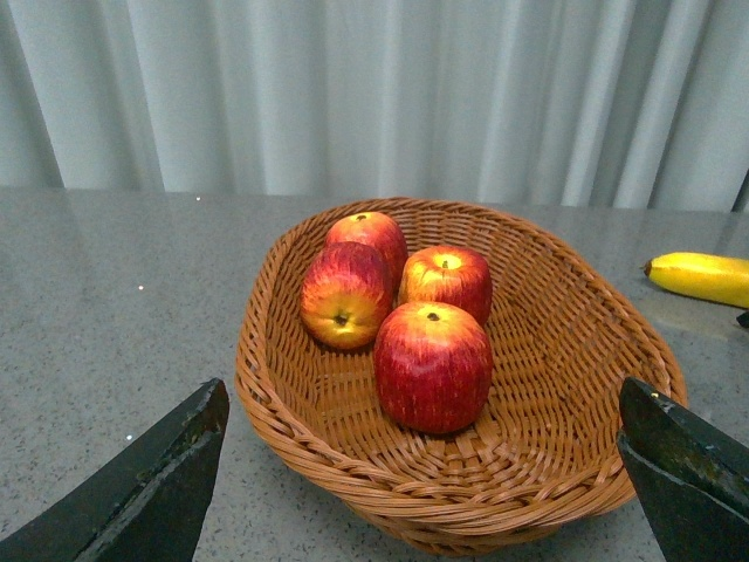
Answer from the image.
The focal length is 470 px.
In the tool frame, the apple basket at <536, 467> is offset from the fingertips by 77 mm right, 136 mm down and 88 mm forward.
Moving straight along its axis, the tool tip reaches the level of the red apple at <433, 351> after 118 mm.
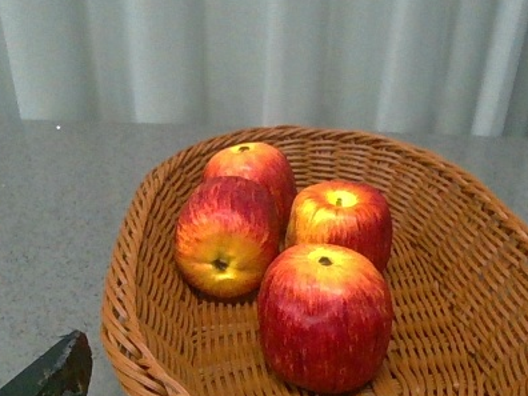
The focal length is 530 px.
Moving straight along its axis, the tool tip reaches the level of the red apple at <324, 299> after 120 mm.
